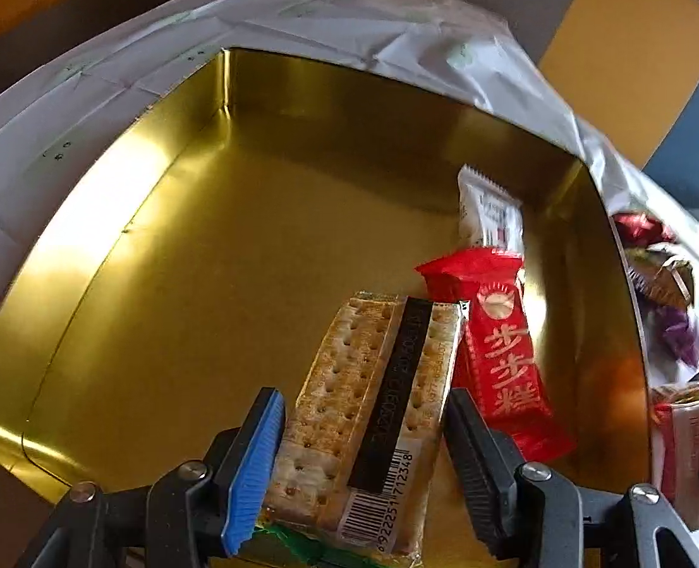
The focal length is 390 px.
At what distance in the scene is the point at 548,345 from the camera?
0.651 feet

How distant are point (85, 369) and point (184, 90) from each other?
16.3cm

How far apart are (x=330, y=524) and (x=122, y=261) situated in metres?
0.164

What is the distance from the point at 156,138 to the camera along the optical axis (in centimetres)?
18.9

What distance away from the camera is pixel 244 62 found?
0.755 ft

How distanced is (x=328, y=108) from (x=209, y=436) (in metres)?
0.217

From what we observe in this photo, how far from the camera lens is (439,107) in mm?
236

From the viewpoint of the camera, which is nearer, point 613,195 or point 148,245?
point 148,245

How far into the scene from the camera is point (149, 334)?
16.3 cm

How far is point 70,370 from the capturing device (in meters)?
0.143

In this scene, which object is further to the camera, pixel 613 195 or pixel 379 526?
pixel 613 195

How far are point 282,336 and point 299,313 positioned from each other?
0.015 m

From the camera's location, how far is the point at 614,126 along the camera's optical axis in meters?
0.728

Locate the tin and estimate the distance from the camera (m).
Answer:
(117, 255), 0.179 m

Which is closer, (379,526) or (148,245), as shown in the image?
(379,526)

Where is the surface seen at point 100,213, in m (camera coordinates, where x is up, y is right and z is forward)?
(0.035, -0.123, 0.161)

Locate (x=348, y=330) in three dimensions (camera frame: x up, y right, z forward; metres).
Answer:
(-0.016, 0.000, 0.131)

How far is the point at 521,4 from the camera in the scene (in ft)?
2.176
